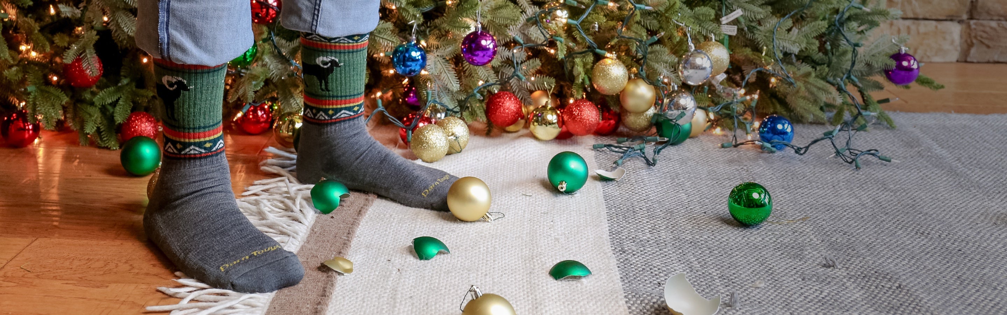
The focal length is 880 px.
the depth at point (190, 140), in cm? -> Looks like 115.3 centimeters.
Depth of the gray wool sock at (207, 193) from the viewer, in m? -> Looks like 1.179 meters.
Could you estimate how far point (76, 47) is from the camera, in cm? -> It's about 154.8 centimeters away.
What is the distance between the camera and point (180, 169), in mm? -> Close to 1171 millimeters.
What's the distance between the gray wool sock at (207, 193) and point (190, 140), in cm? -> roughly 7.6 centimeters
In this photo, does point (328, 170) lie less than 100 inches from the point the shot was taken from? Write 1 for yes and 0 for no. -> 1
